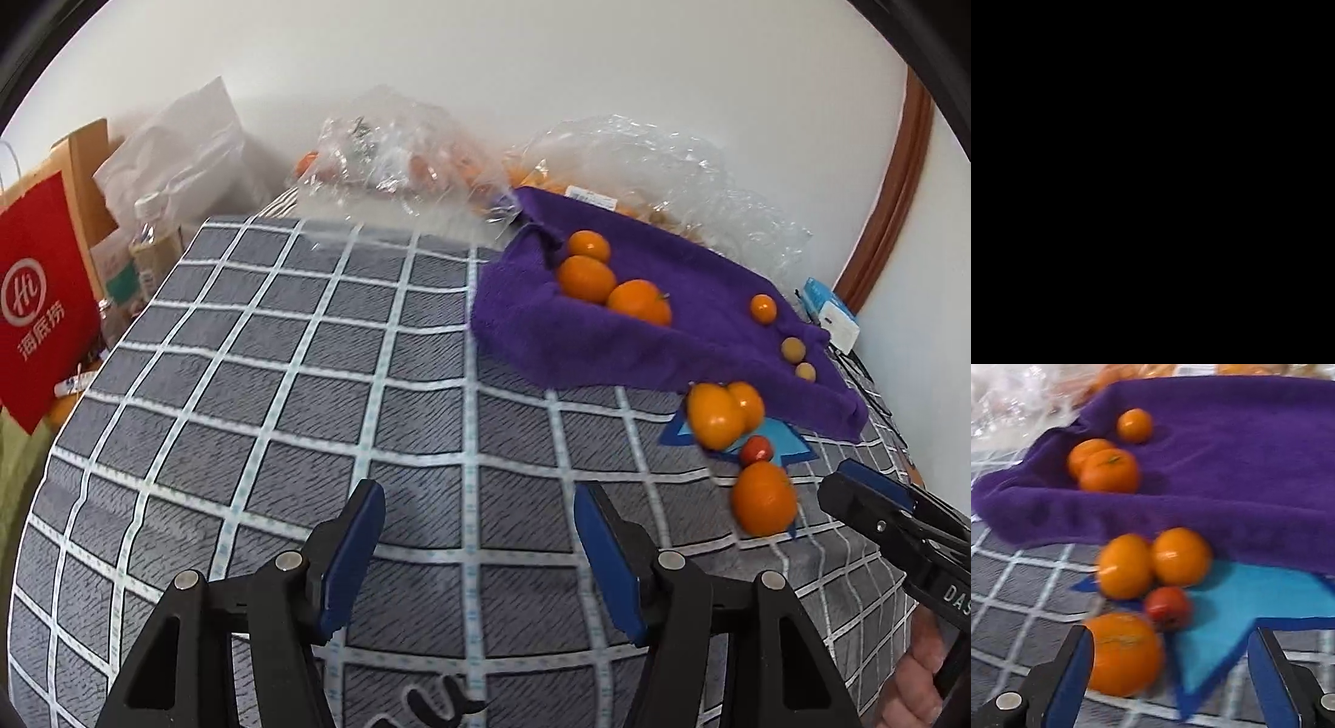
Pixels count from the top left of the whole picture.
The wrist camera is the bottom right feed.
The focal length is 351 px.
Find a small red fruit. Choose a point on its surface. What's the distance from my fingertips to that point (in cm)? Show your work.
Where the fingertips would meet: pixel (1173, 641), depth ~ 12.9 cm
Small red fruit: pixel (1168, 607), depth ~ 16.8 cm
Forward = object depth - fingertip depth = 16.8 - 12.9 = 3.9 cm
Right of the fingertips ~ -0.2 cm
Down from the fingertips ~ -0.6 cm
Distance = sqrt(forward**2 + right**2 + down**2) = sqrt(3.9**2 + (-0.2)**2 + (-0.6)**2) = 4.0 cm
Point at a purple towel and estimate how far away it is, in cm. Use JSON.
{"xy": [1256, 465], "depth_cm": 25.5}
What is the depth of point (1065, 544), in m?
0.236
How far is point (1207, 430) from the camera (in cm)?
30.5
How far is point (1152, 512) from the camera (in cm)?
19.8
